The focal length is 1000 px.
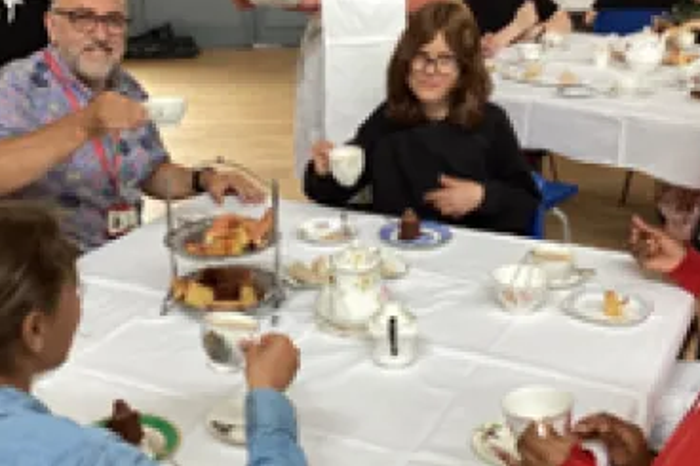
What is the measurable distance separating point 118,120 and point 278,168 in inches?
127

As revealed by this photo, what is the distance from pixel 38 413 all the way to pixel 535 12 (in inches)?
147

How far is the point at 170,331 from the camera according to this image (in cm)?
181

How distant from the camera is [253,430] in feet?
4.22

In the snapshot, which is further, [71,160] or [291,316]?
[71,160]

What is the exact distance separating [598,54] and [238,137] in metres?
2.50

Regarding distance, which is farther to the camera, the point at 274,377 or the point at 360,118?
the point at 360,118

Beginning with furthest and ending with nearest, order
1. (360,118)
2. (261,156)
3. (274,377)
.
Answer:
(261,156)
(360,118)
(274,377)

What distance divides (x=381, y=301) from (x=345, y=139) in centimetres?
145

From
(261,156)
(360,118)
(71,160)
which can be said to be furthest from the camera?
(261,156)

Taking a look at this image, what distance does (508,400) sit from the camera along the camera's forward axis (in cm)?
146

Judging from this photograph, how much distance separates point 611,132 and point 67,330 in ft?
8.50

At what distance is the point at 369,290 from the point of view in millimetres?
1804

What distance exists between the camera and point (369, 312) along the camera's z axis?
5.87 ft

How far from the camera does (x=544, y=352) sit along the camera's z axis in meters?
1.72

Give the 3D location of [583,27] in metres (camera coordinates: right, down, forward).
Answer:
(1.31, -1.16, 5.73)

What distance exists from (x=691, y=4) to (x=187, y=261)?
11.9ft

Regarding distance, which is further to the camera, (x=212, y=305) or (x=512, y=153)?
(x=512, y=153)

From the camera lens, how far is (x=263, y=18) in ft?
27.8

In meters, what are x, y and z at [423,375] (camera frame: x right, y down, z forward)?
(0.12, 0.23, 1.65)

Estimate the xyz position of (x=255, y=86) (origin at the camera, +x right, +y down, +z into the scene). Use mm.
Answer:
(-680, -1056, 7180)

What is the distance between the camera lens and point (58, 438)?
3.57 feet

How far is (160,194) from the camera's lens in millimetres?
2508
